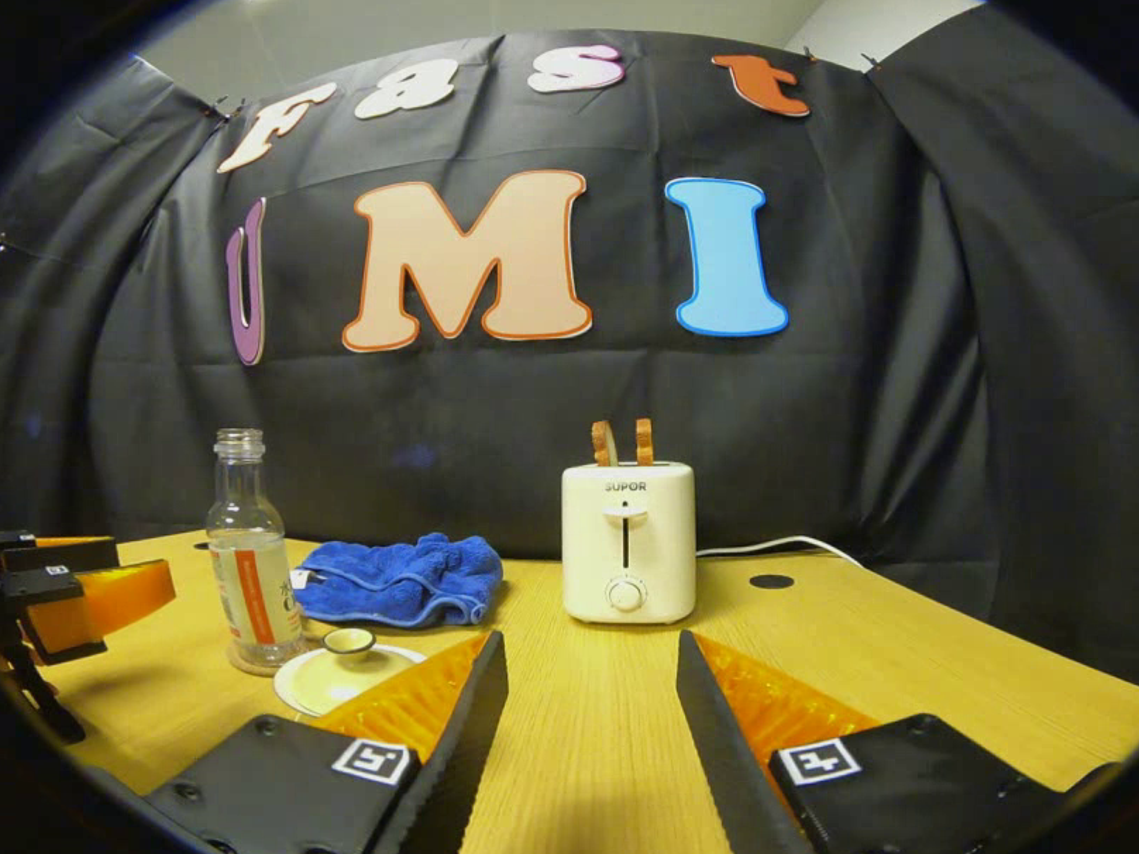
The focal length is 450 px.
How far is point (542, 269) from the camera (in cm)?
64.6
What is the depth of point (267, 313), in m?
0.623
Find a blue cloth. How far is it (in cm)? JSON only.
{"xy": [405, 585], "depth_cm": 40.2}
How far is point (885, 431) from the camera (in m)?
0.614
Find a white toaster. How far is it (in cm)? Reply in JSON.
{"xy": [630, 500], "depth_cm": 41.3}
